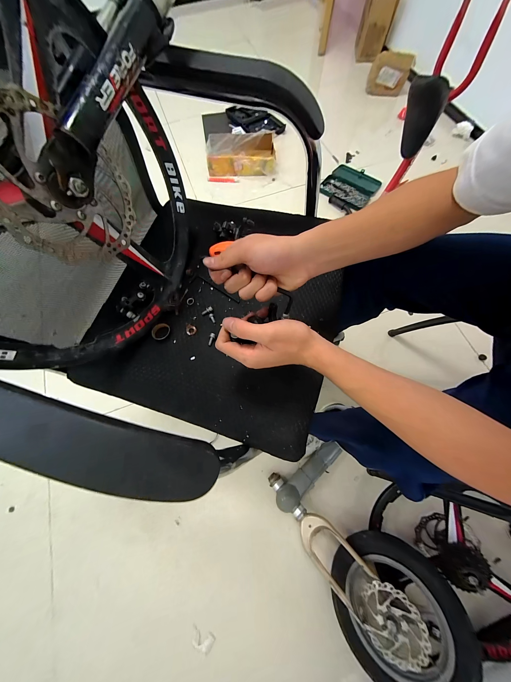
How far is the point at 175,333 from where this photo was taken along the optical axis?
38.6 centimetres

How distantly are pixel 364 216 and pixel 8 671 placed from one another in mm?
1333

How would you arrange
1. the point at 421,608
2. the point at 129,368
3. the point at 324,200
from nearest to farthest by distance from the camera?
the point at 129,368, the point at 421,608, the point at 324,200

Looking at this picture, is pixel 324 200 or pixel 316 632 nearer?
pixel 316 632

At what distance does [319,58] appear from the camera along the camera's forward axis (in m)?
1.510

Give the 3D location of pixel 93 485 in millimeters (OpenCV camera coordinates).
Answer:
(-106, 95, 141)

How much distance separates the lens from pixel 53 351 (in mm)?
282

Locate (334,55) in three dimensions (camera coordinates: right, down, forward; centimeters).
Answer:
(54.9, -197.6, 148.8)

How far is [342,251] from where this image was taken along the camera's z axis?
0.259 m

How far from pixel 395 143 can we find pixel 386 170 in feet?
0.675

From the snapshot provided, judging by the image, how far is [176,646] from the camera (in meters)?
0.562

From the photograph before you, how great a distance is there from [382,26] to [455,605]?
2.705m

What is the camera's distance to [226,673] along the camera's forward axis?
585 mm

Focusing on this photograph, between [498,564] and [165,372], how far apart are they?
3.401 feet

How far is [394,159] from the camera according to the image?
3.722 ft

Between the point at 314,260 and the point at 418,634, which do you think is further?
the point at 418,634

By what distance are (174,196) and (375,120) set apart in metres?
1.632

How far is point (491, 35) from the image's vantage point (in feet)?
1.981

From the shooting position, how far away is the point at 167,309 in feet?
1.318

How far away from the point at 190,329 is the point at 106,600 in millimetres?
787

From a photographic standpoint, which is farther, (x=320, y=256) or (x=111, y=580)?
(x=111, y=580)

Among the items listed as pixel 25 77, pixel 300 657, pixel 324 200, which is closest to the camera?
pixel 25 77

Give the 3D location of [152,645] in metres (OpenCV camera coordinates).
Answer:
(-0.270, 0.795, 0.562)
